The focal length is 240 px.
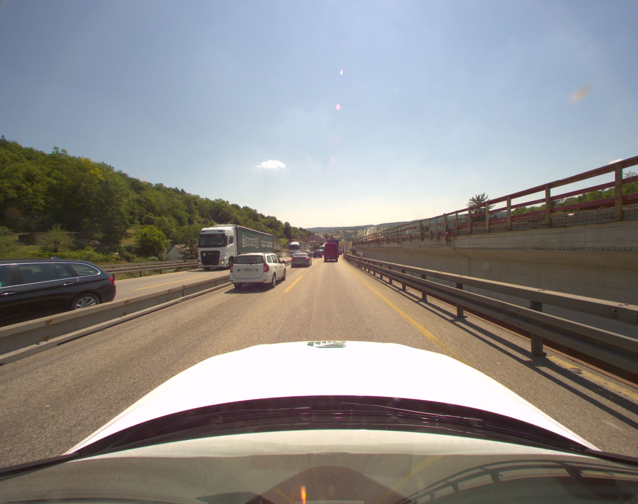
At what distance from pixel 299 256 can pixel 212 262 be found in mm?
7585

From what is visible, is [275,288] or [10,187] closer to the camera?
[275,288]

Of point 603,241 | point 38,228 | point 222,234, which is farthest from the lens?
point 38,228

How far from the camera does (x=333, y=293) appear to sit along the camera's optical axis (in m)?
8.56

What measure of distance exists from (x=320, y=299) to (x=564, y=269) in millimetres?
9579

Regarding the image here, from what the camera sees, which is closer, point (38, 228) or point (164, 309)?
point (164, 309)

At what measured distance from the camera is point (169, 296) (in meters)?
7.14

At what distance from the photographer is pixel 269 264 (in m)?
9.76

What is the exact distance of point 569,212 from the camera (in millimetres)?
8478

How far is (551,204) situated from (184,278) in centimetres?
1791

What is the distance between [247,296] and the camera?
8.24 m

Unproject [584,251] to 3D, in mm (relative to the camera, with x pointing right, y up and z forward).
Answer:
(8317, -36, 7613)

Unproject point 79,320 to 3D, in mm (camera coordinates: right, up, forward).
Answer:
(-4564, -1280, 4465)

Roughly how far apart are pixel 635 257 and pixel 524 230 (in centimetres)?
339

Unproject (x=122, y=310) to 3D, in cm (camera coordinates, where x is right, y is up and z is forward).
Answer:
(-460, -136, 547)

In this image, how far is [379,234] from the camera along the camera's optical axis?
35409 mm

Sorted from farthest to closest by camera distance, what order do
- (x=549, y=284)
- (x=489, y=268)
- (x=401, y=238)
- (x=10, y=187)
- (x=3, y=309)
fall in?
(x=10, y=187)
(x=401, y=238)
(x=489, y=268)
(x=549, y=284)
(x=3, y=309)

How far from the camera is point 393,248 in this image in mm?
28739

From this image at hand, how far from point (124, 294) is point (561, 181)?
14229mm

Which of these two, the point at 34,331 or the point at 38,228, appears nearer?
the point at 34,331

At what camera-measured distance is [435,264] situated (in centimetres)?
1988

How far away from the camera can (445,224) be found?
15416mm

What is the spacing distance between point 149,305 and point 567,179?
1341cm
